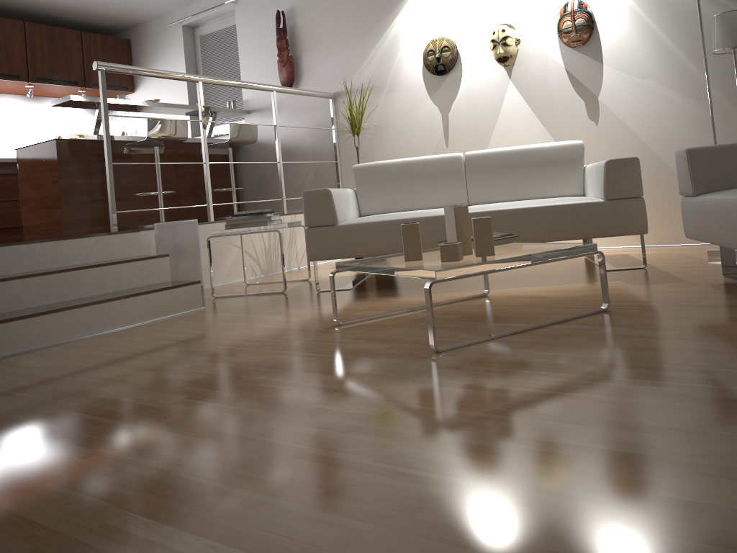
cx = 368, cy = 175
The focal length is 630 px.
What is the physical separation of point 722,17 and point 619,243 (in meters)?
1.63

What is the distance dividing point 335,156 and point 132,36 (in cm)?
340

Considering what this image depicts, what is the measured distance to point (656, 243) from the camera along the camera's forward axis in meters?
4.19

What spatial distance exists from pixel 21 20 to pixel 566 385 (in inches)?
281

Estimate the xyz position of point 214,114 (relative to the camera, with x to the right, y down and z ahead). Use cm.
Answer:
(-150, -59, 615)

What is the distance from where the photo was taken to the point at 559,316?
2.29m

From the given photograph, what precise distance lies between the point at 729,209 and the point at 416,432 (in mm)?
1541

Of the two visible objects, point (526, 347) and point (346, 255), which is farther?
point (346, 255)

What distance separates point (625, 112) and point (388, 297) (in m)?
2.25

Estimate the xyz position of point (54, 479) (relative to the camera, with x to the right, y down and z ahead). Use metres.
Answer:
(-0.61, 0.60, 1.23)

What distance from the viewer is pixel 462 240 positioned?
90.9 inches

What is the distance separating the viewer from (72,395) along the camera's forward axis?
1.85m

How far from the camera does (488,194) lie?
12.7 feet

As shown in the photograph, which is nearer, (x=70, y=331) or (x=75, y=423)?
(x=75, y=423)

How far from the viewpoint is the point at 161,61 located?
282 inches

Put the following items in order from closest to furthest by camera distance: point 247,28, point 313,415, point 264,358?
point 313,415 → point 264,358 → point 247,28

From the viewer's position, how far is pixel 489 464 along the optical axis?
111 centimetres

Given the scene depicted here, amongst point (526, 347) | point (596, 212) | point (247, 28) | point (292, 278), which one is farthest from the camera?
point (247, 28)

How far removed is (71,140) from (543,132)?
366 cm

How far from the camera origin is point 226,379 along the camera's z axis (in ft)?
6.13

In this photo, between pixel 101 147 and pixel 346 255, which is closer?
pixel 346 255

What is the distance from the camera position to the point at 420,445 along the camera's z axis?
1.23 metres

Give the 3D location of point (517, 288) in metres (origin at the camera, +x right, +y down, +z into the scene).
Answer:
(0.72, 0.54, 3.02)
